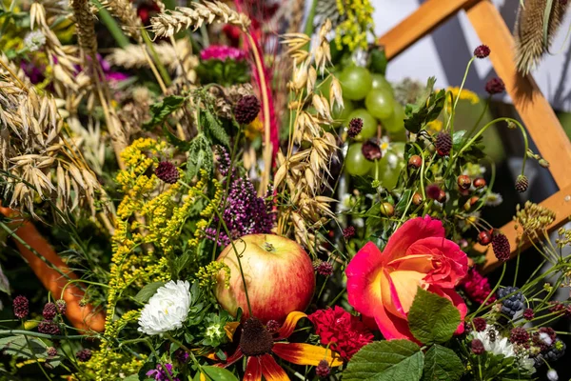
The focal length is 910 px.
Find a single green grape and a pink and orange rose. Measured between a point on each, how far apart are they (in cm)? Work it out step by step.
Single green grape: at (355, 82), depth ≈ 75.4 cm
Pink and orange rose: at (405, 274), depth ≈ 60.9 cm
Gap across the image ≈ 14.8 cm
Depth gap = 75.4 − 60.9 = 14.5 cm
Straight-line distance = √(gap across the image² + depth gap²) = √(14.8² + 14.5²) = 20.7 cm
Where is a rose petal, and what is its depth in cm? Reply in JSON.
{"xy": [364, 279], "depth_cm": 60.4}
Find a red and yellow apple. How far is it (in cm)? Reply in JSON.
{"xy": [266, 277], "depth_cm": 62.3}
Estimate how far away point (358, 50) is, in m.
0.82
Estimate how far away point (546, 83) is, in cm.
78.6
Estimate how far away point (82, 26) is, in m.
0.69
